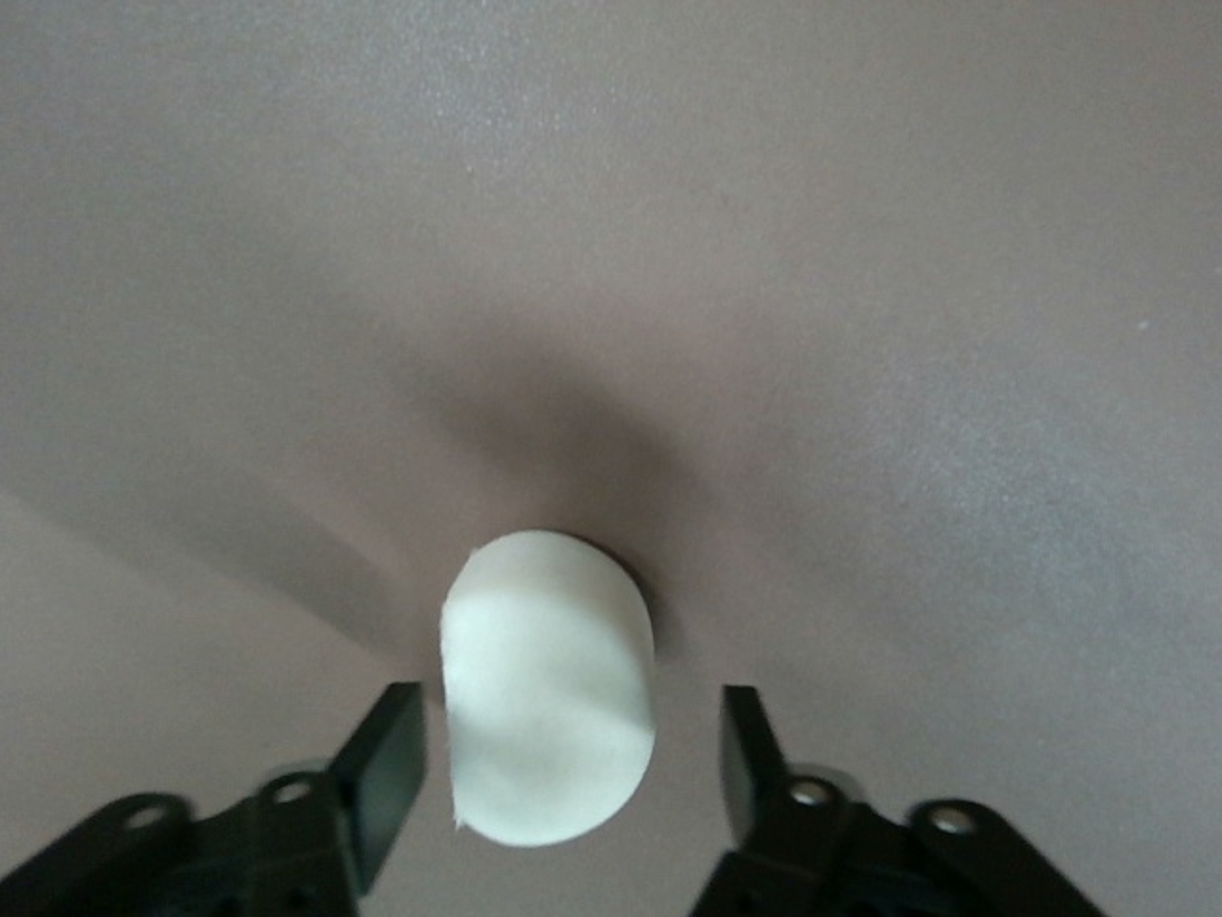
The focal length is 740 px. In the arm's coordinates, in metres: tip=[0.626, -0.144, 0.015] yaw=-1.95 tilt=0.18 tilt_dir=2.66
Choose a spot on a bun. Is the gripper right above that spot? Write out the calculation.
Bun: at (550, 688)
Going straight down, the gripper lands at: (570, 746)
Error right in the picture ≈ -0.002 m
Error up in the picture ≈ 0.026 m
Picture right, in the arm's axes = (cos(yaw), sin(yaw)) = (cos(-1.95), sin(-1.95)) = (-0.370, -0.929)
Picture up, in the arm's axes = (-sin(yaw), cos(yaw)) = (0.929, -0.370)
Move = error right × picture right + error up × picture up = -0.002 × (-0.370, -0.929) + 0.026 × (0.929, -0.370) = (0.025, -0.008) m
Target = tip + move = (0.626, -0.144) + (0.025, -0.008) = (0.651, -0.152) m
Distance to move = √(0.025² + (-0.008)²) = 0.026 m
Lined up (within 0.02 m)? 0.026 ≥ 0.02, so no
